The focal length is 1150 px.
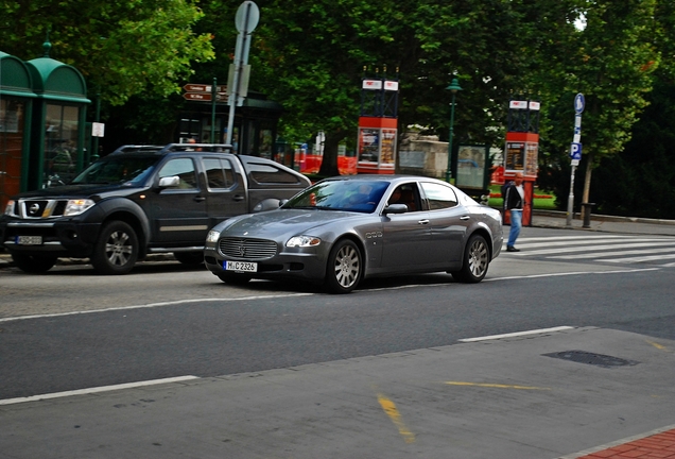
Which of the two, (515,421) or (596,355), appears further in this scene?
(596,355)

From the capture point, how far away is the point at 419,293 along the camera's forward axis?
1470 cm

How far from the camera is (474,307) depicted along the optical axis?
532 inches

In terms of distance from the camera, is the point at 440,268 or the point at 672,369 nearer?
the point at 672,369

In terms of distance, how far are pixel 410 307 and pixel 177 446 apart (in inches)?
284

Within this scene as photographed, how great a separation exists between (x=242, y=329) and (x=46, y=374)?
2.80m

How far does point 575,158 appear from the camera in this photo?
37.8 meters

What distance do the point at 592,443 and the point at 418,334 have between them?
4404 millimetres

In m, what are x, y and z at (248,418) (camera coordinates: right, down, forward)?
(-0.53, 1.13, 6.86)

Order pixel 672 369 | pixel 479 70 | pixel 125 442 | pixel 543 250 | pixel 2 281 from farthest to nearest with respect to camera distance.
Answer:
pixel 479 70 → pixel 543 250 → pixel 2 281 → pixel 672 369 → pixel 125 442

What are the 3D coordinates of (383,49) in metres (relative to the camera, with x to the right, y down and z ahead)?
(1.79, -6.99, 44.62)

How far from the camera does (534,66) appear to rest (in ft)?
153

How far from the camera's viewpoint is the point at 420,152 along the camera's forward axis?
62.8m

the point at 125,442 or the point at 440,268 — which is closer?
the point at 125,442

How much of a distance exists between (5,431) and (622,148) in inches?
1720

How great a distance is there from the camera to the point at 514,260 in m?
22.8

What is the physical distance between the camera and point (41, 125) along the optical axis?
62.7ft

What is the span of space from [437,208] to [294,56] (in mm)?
30035

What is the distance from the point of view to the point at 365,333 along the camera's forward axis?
10883 mm

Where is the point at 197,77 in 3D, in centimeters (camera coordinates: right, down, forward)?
(-569, -621, 4681)

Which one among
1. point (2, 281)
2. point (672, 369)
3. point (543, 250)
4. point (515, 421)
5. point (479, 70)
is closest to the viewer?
point (515, 421)

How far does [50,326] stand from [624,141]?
1607 inches

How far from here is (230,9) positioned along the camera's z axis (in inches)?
1821
